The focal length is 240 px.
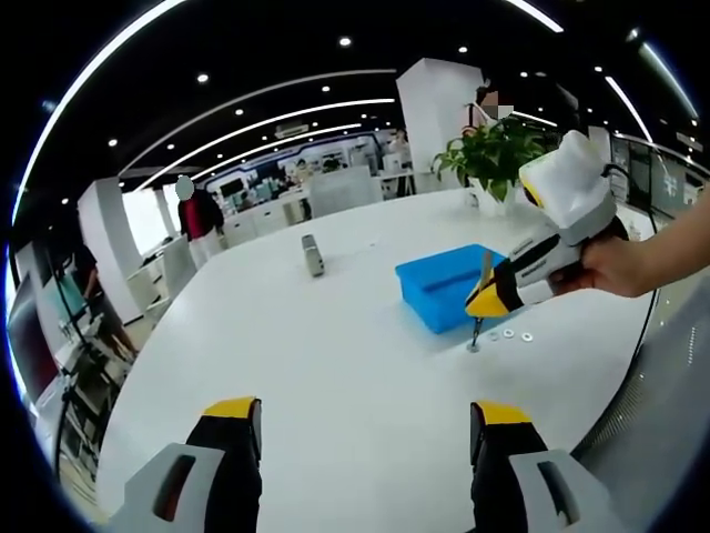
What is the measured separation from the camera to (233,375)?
287mm

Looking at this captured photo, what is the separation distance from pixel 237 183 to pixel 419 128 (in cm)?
416.6

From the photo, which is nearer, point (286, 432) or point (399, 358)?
point (286, 432)

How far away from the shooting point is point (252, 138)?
427.8 centimetres

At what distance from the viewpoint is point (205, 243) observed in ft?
6.725

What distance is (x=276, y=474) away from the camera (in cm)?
16.1

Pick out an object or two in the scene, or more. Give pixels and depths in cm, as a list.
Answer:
- potted plant (487, 157): 53.3 cm
- container (449, 283): 38.5 cm

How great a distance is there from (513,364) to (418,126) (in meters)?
3.748

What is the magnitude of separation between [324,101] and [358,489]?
5.256 meters

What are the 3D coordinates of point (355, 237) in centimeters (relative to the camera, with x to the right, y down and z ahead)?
(-3.7, -15.4, 70.3)

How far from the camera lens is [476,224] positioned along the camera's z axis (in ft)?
2.043

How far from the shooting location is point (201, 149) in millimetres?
3221

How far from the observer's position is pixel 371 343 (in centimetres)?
30.5

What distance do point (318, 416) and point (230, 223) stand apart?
277.1 centimetres

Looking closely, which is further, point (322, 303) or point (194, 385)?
point (322, 303)

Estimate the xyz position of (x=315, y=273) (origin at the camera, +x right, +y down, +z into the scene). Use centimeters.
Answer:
(-11.4, -3.0, 50.5)

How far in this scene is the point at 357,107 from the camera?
4372 millimetres

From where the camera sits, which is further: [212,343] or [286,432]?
[212,343]
